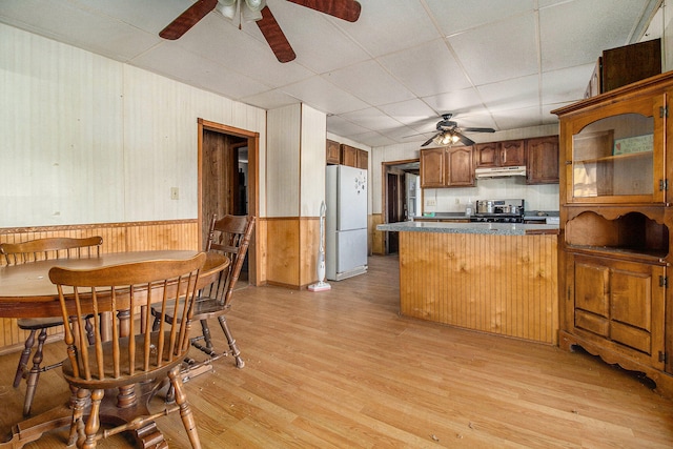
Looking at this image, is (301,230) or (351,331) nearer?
(351,331)

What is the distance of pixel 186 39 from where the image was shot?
2611 mm

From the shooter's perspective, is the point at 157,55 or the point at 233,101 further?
the point at 233,101

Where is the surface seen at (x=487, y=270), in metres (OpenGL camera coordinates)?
(1.30, -0.40, -2.70)

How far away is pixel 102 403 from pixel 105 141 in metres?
2.38

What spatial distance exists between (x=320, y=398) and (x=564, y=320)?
1.95 meters

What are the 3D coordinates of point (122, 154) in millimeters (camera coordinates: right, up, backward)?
(-2102, 692, -3074)

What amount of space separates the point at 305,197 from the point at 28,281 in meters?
3.13

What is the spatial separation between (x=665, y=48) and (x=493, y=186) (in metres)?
3.92

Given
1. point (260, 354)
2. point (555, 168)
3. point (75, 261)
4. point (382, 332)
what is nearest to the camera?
point (75, 261)

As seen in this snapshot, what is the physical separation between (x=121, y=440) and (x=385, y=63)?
343cm

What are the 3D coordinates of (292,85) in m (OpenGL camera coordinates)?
(-0.51, 1.61, -3.63)

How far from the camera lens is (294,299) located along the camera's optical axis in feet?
12.5

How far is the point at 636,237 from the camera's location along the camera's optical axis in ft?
7.80

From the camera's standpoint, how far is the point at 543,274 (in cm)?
249

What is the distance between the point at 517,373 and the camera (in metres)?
2.06

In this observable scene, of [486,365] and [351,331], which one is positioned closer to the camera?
[486,365]

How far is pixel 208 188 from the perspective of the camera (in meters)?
4.91

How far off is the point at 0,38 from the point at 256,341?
3.05 m

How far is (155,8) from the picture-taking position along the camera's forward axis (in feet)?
7.29

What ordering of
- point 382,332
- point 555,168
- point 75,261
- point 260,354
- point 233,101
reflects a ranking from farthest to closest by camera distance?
point 555,168 > point 233,101 > point 382,332 > point 260,354 > point 75,261

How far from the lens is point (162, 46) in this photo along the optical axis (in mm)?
2734

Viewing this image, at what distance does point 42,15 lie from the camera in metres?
2.29
